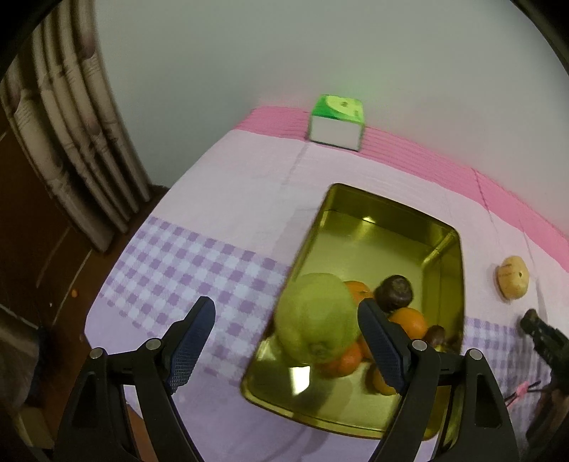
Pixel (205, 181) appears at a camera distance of 311 millimeters.
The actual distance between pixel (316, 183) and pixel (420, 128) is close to 319 millimeters.
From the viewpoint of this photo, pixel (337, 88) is 383 millimeters away.
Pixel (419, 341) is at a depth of 71 millimeters.
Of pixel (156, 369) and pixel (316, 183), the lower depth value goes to pixel (156, 369).
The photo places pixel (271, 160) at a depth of 340 millimeters.
